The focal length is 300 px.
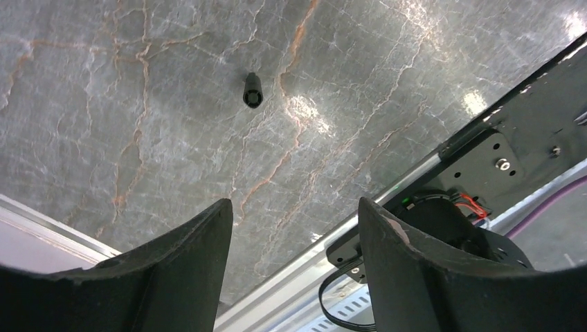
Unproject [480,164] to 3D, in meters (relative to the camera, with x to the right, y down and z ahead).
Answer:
(0.167, -0.002, 0.273)

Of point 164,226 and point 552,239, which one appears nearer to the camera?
point 164,226

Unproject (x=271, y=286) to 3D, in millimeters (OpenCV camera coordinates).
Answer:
(-30, 132, 330)

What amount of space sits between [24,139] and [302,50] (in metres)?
0.214

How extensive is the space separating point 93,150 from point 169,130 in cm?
6.2

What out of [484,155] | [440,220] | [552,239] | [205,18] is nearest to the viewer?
[205,18]

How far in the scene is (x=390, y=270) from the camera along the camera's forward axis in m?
0.095

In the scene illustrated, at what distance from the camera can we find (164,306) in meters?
0.076

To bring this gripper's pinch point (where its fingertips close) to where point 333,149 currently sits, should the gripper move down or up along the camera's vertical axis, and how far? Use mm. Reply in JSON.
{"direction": "up", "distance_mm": 34}

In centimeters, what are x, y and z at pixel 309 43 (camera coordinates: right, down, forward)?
(0.8, -8.6, 20.9)

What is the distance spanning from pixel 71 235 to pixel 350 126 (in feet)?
0.867

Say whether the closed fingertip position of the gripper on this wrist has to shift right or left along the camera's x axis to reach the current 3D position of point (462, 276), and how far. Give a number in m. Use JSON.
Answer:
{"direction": "right", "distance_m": 0.032}

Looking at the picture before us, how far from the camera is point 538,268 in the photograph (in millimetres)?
373

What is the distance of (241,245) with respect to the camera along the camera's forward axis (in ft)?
0.969

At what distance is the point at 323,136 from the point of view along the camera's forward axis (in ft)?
0.809

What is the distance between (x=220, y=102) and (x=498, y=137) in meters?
0.239

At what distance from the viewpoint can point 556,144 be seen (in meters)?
0.274

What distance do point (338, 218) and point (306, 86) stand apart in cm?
13.4

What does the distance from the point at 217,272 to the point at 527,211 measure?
13.47 inches

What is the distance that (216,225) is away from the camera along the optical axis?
0.119 metres

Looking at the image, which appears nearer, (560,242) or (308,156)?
(308,156)

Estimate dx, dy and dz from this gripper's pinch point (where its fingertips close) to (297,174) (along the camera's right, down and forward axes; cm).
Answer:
(0.2, -1.2, 11.3)

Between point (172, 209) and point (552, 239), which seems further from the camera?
point (552, 239)

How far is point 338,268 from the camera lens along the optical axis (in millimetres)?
321

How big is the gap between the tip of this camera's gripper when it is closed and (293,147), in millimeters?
105

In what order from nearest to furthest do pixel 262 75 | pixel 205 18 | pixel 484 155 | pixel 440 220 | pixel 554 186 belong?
pixel 205 18, pixel 262 75, pixel 440 220, pixel 484 155, pixel 554 186

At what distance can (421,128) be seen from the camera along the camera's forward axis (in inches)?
10.00
